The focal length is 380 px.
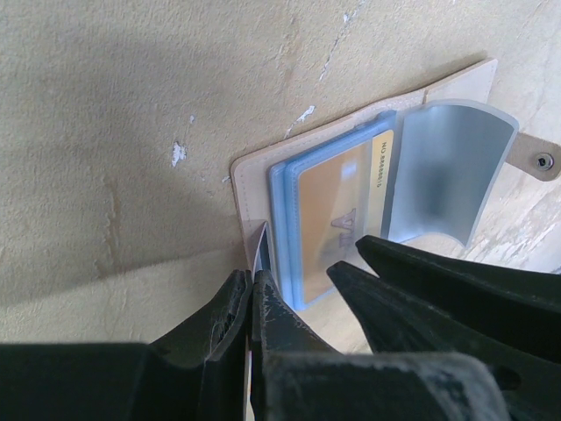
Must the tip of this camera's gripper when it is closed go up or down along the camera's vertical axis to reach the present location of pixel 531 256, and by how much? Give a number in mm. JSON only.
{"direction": "down", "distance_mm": 33}

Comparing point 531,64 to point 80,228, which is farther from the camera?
point 531,64

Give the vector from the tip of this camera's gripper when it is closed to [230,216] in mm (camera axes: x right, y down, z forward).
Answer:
(-10, -24, 6)

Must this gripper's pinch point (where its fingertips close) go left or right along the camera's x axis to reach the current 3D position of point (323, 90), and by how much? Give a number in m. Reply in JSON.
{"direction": "right", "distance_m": 0.027}

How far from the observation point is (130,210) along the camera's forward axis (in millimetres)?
127

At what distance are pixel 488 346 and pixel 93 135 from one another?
0.446 feet

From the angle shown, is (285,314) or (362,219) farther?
(362,219)

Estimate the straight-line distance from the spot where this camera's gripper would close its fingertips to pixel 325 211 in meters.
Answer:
0.047

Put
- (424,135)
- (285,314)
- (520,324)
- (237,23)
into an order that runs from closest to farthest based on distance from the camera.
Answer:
(285,314), (237,23), (520,324), (424,135)

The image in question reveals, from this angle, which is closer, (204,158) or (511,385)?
(511,385)

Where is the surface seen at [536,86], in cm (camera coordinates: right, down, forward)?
(17.0, -8.2, 25.2)

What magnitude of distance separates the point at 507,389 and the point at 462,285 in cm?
4.8

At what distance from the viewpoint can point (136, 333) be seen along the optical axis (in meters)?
0.156

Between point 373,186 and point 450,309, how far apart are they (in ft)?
0.213

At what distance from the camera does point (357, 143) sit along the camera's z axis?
0.533ft

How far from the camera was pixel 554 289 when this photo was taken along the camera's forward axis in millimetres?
132

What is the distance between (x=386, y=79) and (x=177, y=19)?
97 millimetres

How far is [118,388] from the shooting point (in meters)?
0.030

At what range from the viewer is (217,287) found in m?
0.172

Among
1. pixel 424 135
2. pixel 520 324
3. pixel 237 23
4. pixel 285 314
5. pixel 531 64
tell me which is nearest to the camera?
pixel 285 314

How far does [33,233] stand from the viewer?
0.112 m

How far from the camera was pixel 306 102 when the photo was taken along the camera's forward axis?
147mm

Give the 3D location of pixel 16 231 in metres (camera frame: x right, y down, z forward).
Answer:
(-0.078, 0.006, 0.109)

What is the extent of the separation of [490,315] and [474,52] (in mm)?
132

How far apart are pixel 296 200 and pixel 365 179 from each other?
0.137 ft

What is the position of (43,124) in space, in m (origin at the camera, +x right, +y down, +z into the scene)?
(-0.064, -0.023, 0.099)

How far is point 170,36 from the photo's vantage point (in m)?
0.107
